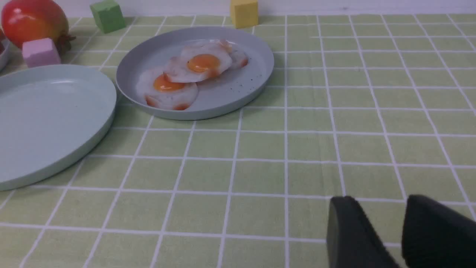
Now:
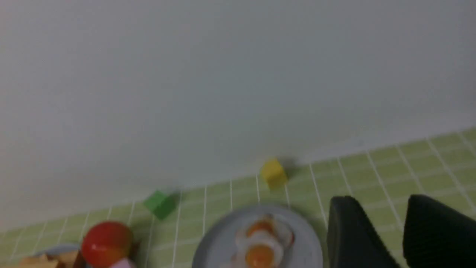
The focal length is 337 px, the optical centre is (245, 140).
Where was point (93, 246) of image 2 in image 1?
[16, 10]
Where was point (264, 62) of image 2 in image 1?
out of view
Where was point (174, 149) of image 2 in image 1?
out of view
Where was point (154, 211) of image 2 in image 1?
[99, 13]
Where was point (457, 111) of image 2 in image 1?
out of view
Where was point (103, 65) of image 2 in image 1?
out of view
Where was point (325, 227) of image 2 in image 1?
[285, 57]
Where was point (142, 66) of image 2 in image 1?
out of view
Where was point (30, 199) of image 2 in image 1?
out of view
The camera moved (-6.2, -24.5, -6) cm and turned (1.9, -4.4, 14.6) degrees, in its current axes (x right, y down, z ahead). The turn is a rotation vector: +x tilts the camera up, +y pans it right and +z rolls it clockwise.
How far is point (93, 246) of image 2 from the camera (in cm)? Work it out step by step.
Same point in image 1: (16, 10)
Lens distortion: small
Corrected for the turn = (16, 10) rotated by (-1.9, 4.4, -14.6) degrees = (32, 83)
Disparity in y = 83 - 246 = -163 px
Pixels from centre = 83 - 140 = -57 px
Depth = (focal length × move down - pixels from centre × move ahead) / disparity = (337 × (-24.5) - (-57) × (-6)) / (-163) = (-8256.5 - 342) / (-163) = -8598.5 / (-163) = 52.8 cm
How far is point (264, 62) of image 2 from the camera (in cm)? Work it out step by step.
Same point in image 1: out of view, so can't triangulate
Depth by eye ≈ 46.9 cm
